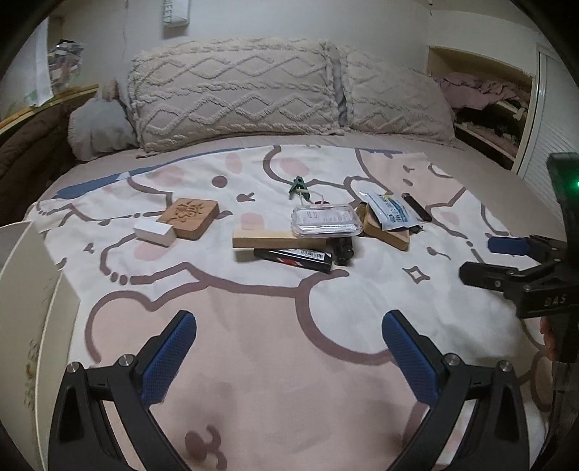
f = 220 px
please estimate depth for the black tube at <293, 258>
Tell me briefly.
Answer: Around 22.2 cm.
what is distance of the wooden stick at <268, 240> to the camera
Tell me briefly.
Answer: I'd say 22.1 cm.
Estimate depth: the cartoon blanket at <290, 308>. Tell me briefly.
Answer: The depth is 18.7 cm.
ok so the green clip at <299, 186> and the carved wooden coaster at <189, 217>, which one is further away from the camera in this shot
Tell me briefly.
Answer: the green clip
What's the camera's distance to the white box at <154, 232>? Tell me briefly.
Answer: Around 23.6 cm.
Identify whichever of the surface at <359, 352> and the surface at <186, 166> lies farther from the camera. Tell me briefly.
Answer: The surface at <186, 166> is further.
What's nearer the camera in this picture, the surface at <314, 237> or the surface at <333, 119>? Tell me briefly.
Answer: The surface at <314, 237> is nearer.
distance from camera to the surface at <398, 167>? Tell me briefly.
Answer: The surface at <398, 167> sits about 41.8 cm away.
